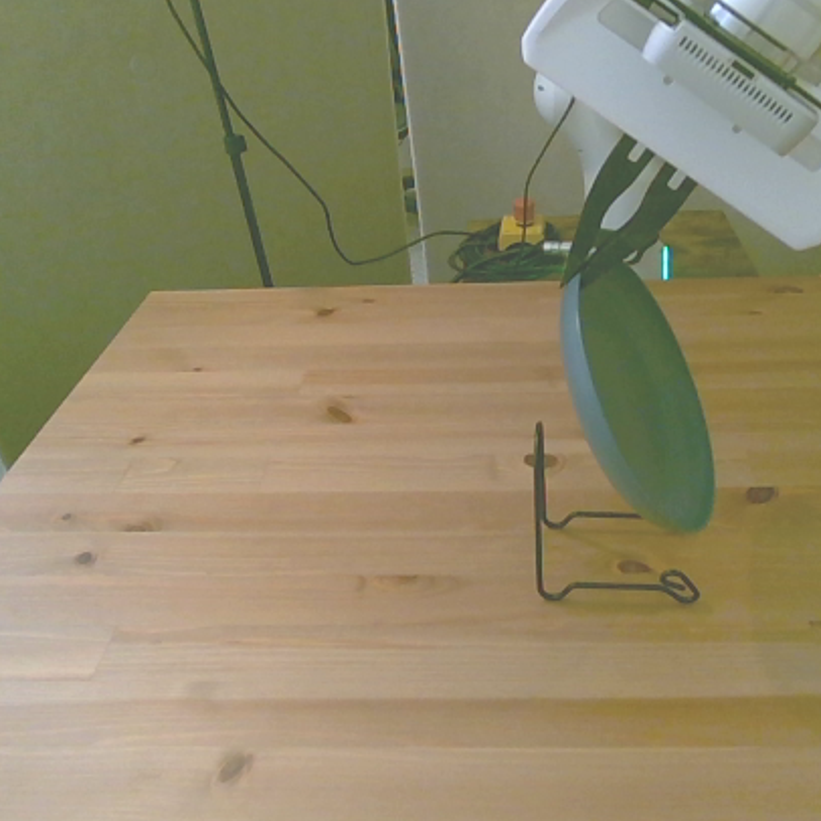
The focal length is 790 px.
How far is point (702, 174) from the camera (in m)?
0.43
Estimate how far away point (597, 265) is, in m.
0.47
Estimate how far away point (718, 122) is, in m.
0.42
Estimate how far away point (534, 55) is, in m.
0.42
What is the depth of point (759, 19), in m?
0.37
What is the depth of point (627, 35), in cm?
41.1
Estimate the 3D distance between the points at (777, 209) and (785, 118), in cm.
4.8
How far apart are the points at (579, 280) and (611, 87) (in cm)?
11.5
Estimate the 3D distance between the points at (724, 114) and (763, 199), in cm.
5.1
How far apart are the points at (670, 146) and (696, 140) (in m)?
0.01
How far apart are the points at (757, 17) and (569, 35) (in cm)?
9.6
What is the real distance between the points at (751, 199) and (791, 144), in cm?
3.4
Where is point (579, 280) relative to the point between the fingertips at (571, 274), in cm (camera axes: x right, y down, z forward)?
0.4, 0.5, -1.1
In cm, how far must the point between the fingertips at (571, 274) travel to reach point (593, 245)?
2.9
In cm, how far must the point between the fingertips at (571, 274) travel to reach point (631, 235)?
4.8
